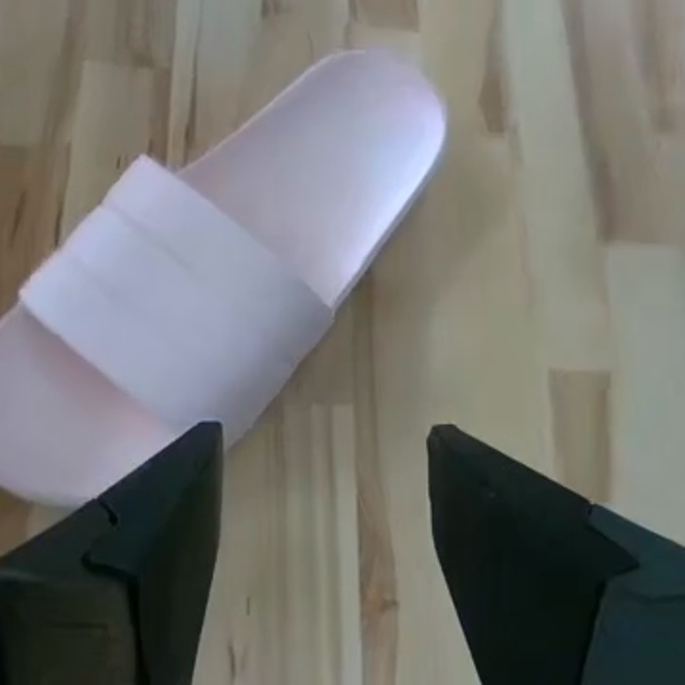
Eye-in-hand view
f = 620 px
(1) Before the grasp: does the strap @ column 153, row 198 fit within a 2.1in grip aperture? (Y/N)
Solution: Y
(2) Need the strap @ column 153, row 198's length. [inches]
Solution: 3.6in
